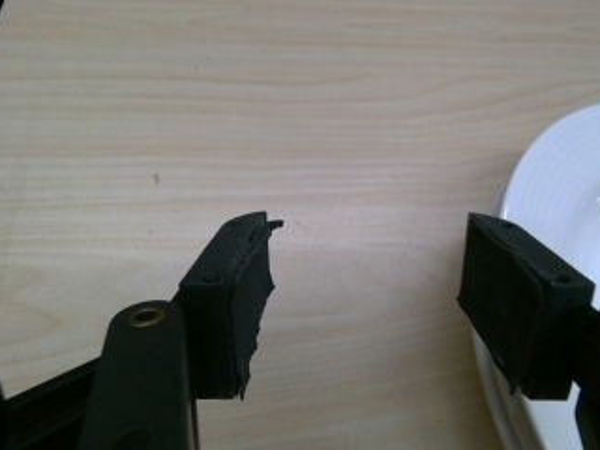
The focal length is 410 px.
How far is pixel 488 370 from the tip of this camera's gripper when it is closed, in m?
0.057

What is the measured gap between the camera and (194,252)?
18.3cm

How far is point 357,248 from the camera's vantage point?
18.9 centimetres

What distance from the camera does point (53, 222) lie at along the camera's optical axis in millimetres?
185

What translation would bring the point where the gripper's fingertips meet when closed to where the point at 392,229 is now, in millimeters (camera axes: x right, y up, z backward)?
(26, 5, -84)

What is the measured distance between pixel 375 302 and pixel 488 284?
0.091m

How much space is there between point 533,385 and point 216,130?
186mm

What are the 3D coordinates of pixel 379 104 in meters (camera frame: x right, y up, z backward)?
(0.047, 0.071, -0.238)

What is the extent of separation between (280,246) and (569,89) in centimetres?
23.2

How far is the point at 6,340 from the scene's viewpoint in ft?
0.524

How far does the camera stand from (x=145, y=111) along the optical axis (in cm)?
22.0

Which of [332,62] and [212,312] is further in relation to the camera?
[332,62]

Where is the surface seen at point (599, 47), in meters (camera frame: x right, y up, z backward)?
(0.229, 0.136, -0.291)

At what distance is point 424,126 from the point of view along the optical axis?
0.760 feet

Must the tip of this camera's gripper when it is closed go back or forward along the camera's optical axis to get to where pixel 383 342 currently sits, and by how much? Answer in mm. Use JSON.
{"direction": "forward", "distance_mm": 56}

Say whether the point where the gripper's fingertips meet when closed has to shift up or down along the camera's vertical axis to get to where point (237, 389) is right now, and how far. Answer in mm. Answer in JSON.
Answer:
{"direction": "down", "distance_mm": 25}

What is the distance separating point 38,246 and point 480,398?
0.194 m

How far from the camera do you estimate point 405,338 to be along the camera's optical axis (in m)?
0.170

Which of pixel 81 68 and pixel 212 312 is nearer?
pixel 212 312

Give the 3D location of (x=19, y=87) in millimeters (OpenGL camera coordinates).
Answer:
(-143, 71, -221)

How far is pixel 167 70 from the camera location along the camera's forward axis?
0.774 ft

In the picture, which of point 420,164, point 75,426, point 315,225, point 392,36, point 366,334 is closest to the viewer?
point 75,426

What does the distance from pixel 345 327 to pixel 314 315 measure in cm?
1.4

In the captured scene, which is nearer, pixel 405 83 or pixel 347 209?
pixel 347 209

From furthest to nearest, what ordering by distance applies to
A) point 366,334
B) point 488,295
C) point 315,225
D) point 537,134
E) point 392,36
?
1. point 392,36
2. point 537,134
3. point 315,225
4. point 366,334
5. point 488,295

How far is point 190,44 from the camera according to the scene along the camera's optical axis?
0.248 m

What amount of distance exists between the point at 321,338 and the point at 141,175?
114 mm
